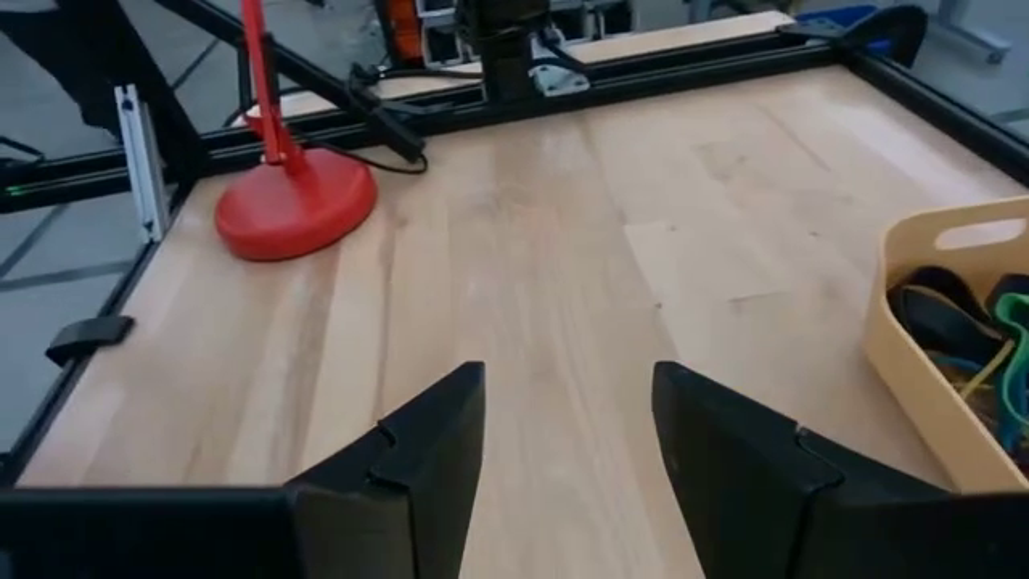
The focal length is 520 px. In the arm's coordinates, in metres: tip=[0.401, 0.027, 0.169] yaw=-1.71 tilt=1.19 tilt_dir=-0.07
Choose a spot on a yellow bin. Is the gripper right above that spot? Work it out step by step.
Yellow bin: pixel (981, 259)
Going straight down, the gripper lands: below the image
Gap right in the image ≈ 0.228 m
Gap up in the image ≈ 0.157 m
Image right, in the arm's axes = (cos(yaw), sin(yaw)) = (cos(-1.71), sin(-1.71)) = (-0.139, -0.990)
Image up, in the arm's axes = (-sin(yaw), cos(yaw)) = (0.990, -0.139)
Move = gap right × image right + gap up × image up = 0.228 × (-0.139, -0.990) + 0.157 × (0.990, -0.139) = (0.124, -0.248) m
New position = tip + move = (0.401, 0.027) + (0.124, -0.248) = (0.525, -0.221) m
Distance to move = √(0.124² + (-0.248)²) = 0.277 m
Lined up (within 0.02 m)? 0.277 ≥ 0.02, so no
